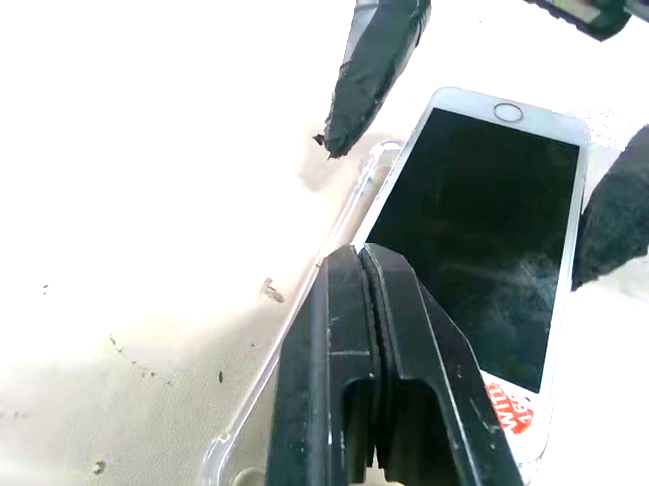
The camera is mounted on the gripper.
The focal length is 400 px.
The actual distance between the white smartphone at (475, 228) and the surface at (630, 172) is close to 4.0cm.
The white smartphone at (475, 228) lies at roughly 10.1cm from the camera.
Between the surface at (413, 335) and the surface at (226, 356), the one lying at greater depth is the surface at (226, 356).
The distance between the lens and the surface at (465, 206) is 10.7cm.
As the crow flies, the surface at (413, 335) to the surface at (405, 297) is 1.2cm.
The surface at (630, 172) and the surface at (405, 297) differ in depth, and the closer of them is the surface at (405, 297).
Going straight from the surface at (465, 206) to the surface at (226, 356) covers 7.1cm.
